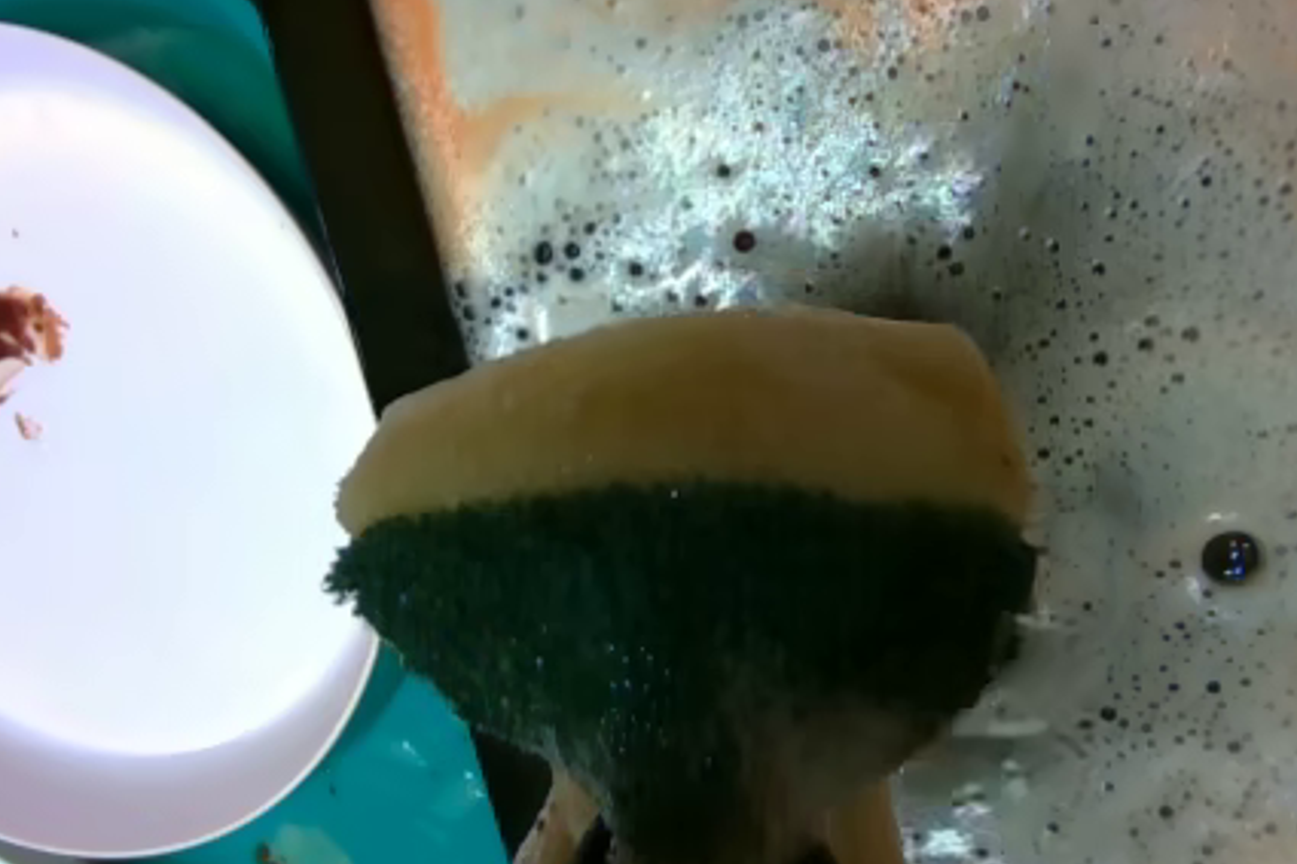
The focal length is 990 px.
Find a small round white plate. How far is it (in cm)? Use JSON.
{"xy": [68, 642], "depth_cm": 24.7}
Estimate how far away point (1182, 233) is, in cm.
16.9
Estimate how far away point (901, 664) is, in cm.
7.2
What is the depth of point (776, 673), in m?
0.070
